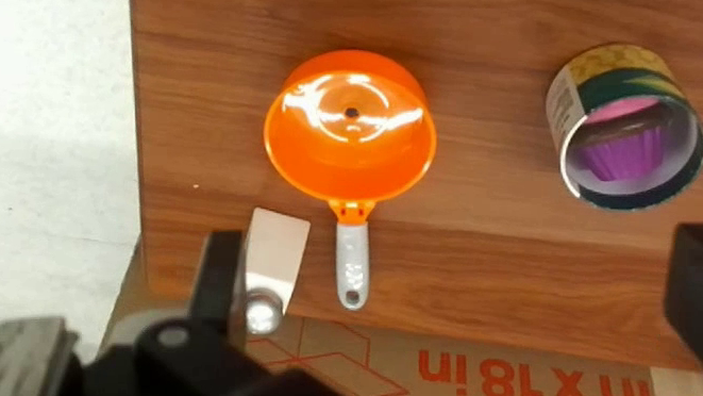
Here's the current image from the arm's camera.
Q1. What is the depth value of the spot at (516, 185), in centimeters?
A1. In this image, the depth of the spot at (516, 185) is roughly 45.5 cm.

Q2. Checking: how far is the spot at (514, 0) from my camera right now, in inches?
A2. The distance from the camera to the spot at (514, 0) is 15.5 in.

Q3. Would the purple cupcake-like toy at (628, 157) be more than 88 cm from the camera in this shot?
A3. no

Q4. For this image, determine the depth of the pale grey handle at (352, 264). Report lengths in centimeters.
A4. The distance from the camera to the pale grey handle at (352, 264) is 45.1 cm.

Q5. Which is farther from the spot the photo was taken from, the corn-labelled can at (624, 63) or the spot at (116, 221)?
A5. As for the corn-labelled can at (624, 63) and the spot at (116, 221), the farther away is the spot at (116, 221).

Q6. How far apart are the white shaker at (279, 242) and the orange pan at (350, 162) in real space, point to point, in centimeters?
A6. The Euclidean distance from the white shaker at (279, 242) to the orange pan at (350, 162) measures 6.4 cm.

